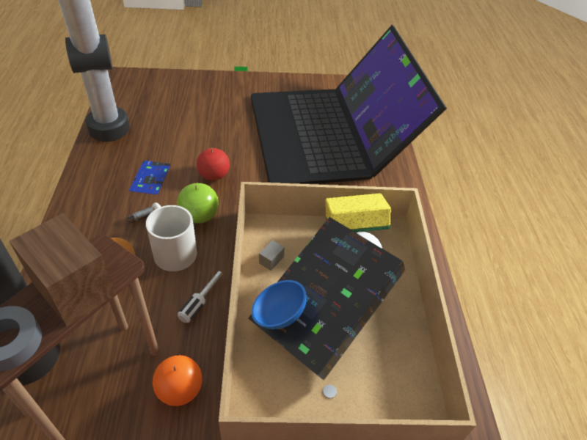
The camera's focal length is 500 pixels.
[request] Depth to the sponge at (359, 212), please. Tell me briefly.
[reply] 78.8 cm, roughly.
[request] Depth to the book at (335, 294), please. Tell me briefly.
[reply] 69.2 cm, roughly.
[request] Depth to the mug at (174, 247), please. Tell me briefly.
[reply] 76.1 cm, roughly.
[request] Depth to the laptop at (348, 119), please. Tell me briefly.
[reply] 108.6 cm, roughly.
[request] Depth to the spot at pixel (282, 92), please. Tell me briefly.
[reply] 114.0 cm, roughly.
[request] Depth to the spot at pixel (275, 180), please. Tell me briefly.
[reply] 94.1 cm, roughly.
